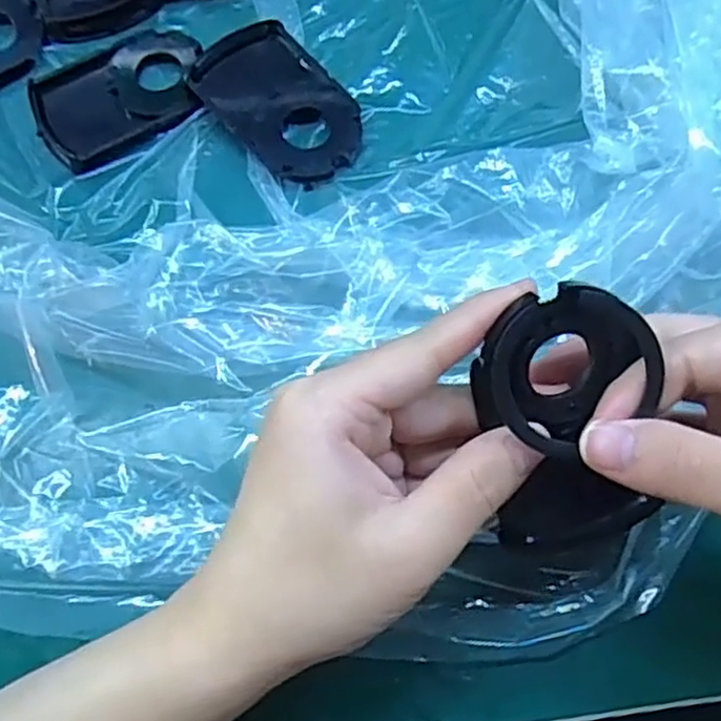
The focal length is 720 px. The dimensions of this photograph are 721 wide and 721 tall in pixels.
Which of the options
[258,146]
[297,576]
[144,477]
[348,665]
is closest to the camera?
[297,576]

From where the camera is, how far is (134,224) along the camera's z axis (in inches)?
13.31

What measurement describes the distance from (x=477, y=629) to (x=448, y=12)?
0.30m

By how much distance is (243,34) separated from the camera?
0.36m

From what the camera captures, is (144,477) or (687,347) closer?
(687,347)

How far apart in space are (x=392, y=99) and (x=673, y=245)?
154mm

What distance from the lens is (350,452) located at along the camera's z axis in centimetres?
20.9

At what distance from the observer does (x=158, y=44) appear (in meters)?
0.37

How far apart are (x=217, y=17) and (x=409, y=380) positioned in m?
0.27

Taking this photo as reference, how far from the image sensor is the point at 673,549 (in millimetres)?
274

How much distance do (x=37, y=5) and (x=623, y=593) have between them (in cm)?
40.2

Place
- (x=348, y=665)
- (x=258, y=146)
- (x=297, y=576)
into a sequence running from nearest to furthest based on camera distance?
1. (x=297, y=576)
2. (x=348, y=665)
3. (x=258, y=146)

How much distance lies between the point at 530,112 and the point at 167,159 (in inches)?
6.92

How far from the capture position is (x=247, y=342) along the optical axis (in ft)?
1.02

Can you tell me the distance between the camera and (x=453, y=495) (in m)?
0.21

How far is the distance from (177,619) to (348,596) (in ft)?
0.18

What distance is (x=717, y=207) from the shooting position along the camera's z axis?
11.15 inches

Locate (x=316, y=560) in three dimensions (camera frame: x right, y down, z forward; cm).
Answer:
(-1.2, 5.5, 19.8)

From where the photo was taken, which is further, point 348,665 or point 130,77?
point 130,77

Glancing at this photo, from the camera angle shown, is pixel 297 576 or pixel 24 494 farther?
pixel 24 494

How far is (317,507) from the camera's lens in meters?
0.20

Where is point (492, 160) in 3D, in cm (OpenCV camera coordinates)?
(6.1, -9.2, 33.2)

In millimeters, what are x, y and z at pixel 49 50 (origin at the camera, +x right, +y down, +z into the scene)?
(-162, -162, 378)
